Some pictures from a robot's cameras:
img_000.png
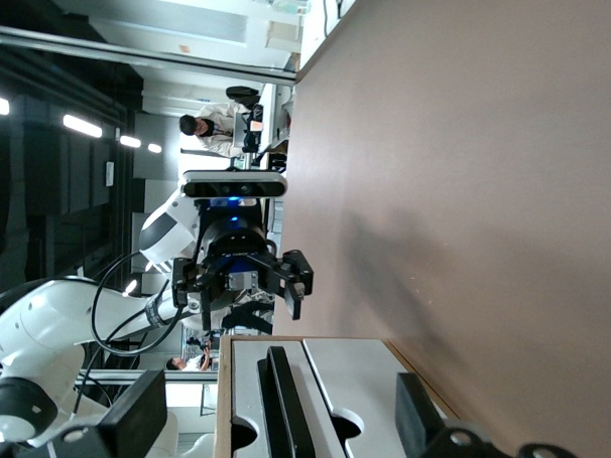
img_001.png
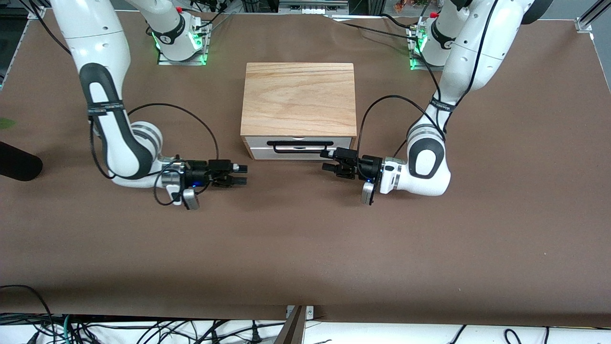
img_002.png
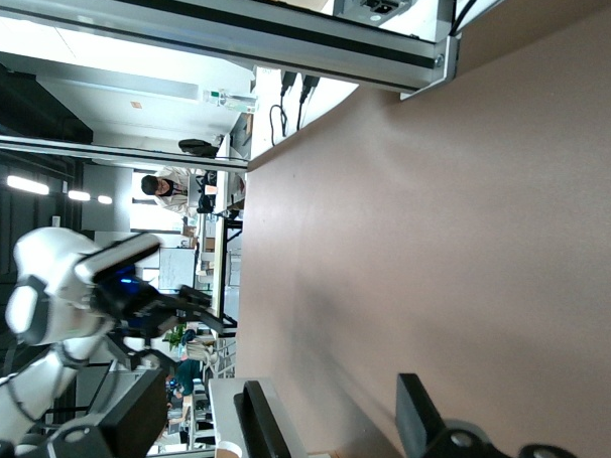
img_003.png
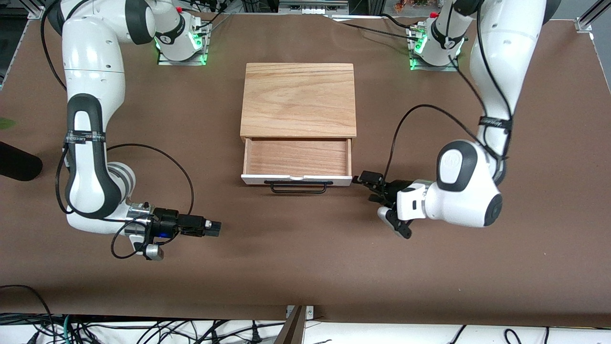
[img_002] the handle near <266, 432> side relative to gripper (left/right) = Left.
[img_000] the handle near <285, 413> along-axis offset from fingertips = 0.088 m.
